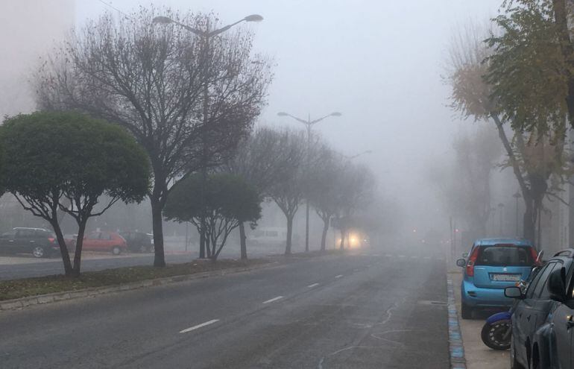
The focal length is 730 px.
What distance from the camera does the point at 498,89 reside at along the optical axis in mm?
15102

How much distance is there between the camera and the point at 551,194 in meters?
32.5

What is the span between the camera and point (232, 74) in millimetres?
27547

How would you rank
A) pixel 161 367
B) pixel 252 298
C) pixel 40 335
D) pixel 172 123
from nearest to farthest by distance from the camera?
1. pixel 161 367
2. pixel 40 335
3. pixel 252 298
4. pixel 172 123

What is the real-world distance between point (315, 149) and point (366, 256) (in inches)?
448

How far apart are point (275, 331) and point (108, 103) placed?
652 inches

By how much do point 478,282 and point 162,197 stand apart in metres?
15.7

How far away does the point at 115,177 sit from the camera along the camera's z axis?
2077 centimetres

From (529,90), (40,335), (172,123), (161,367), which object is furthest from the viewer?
(172,123)

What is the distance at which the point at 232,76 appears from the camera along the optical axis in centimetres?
2759

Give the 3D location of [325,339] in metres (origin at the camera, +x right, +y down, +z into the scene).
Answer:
(0.65, 2.61, 12.35)

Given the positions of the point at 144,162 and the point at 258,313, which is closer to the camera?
the point at 258,313

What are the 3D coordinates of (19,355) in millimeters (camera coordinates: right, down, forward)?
(-3695, 2354, 10117)

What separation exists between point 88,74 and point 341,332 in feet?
53.1

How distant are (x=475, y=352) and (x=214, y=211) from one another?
2630cm

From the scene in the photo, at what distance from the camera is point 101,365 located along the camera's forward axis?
9406mm

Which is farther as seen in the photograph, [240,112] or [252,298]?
[240,112]

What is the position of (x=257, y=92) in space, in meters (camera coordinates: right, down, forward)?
(-1.15, -3.57, 28.53)

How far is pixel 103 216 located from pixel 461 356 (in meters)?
70.1

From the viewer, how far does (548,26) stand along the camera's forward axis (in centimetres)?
1425

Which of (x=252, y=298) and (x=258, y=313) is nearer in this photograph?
(x=258, y=313)

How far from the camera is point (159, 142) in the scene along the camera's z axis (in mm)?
27094

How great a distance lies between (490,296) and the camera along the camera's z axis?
595 inches
